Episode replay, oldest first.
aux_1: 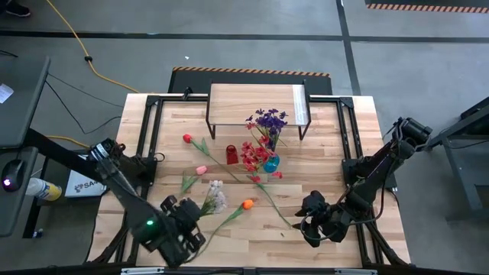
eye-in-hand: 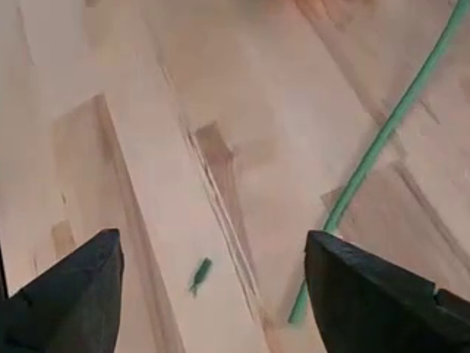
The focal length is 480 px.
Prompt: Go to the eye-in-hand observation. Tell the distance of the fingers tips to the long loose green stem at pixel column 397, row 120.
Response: Distance is 0.156 m.

